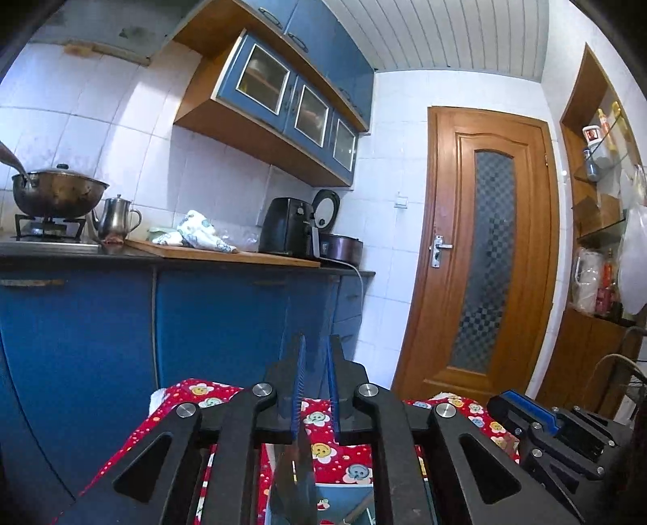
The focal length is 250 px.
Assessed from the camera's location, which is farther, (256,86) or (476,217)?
(476,217)

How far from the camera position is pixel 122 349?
1.258ft

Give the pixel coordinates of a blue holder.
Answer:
[348,505]

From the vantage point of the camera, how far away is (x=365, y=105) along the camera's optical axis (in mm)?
1376

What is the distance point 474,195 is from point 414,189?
37.1 centimetres

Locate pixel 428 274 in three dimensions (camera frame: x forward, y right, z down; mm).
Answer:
(1300, 619, -9)

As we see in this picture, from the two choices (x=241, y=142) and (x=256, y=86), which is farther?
(x=241, y=142)

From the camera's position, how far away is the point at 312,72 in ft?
3.019

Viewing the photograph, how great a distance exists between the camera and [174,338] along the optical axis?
1.630ft

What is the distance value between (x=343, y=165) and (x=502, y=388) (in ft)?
5.436

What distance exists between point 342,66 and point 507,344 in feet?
6.089

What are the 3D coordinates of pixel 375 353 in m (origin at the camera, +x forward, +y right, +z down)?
(1.480, 0.358, 0.482)

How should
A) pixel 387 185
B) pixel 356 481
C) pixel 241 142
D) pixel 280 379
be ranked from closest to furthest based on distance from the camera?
pixel 280 379 → pixel 356 481 → pixel 241 142 → pixel 387 185

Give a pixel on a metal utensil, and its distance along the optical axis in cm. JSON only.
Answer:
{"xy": [295, 481], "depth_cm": 10.2}

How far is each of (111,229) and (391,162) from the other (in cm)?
153.0

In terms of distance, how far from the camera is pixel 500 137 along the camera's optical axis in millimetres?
1037

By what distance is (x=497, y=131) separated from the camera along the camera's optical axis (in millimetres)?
1044

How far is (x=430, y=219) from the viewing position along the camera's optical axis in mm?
1295

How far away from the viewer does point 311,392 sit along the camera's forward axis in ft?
3.735
